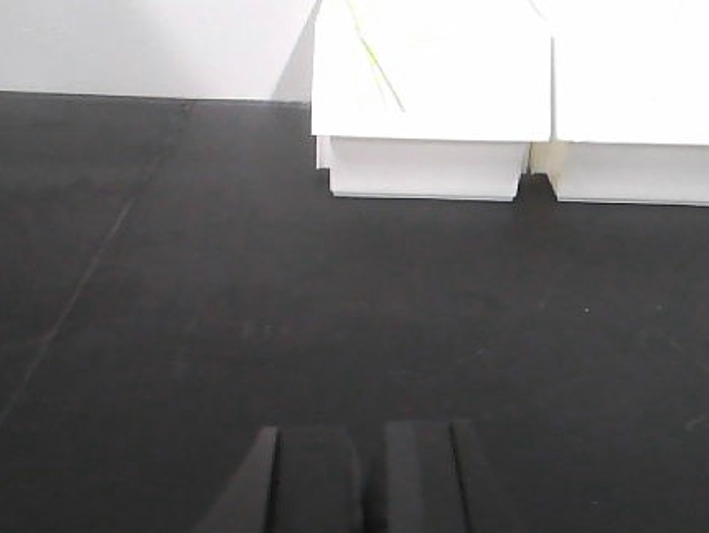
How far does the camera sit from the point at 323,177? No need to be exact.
Approx. 0.60m.
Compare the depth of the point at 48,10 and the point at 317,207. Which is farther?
The point at 48,10.
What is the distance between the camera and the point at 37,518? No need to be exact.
Approx. 0.31m.
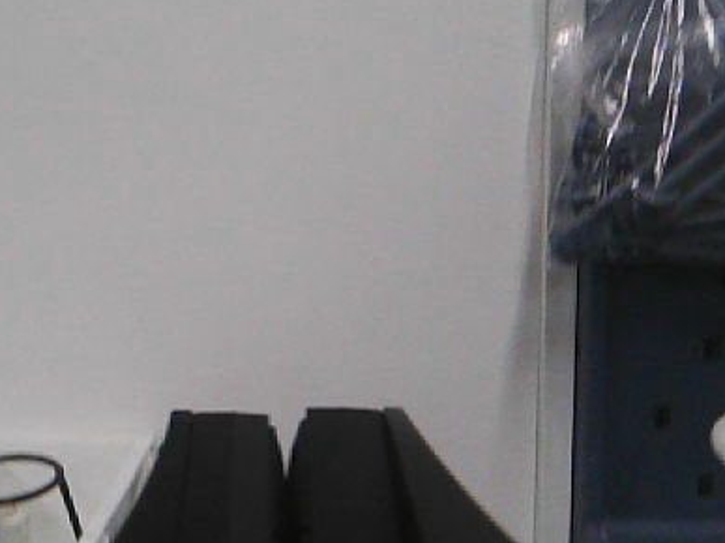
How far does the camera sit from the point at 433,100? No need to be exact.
Approx. 0.72m.
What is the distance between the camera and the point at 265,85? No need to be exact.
Approx. 0.72m.
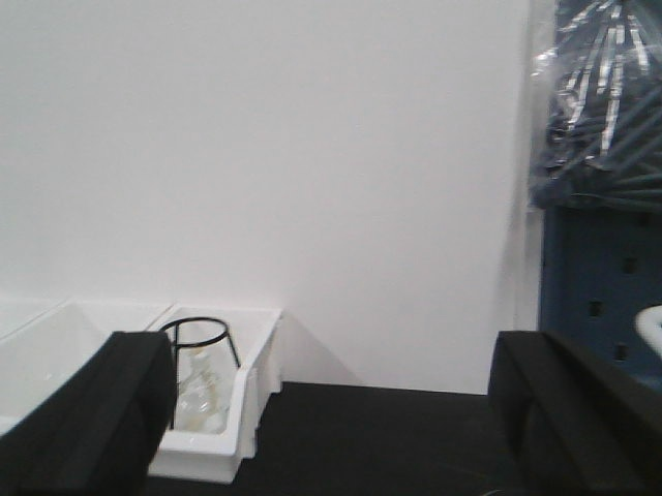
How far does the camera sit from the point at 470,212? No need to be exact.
Approx. 0.66m.
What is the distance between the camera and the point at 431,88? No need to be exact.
Approx. 0.64m.
